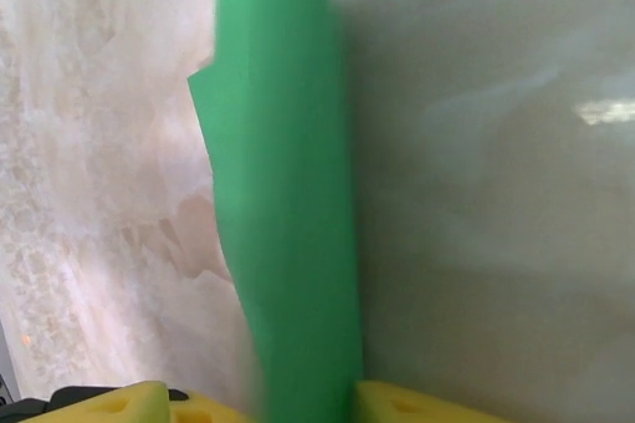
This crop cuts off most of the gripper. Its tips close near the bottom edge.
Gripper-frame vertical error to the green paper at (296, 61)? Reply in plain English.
The up/down move of the end effector in its own frame that lines it up with the green paper at (296, 61) is 2.4 inches up.

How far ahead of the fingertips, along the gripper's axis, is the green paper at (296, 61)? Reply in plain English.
The remaining forward travel before the fingers are even with the green paper at (296, 61) is 0.7 inches.

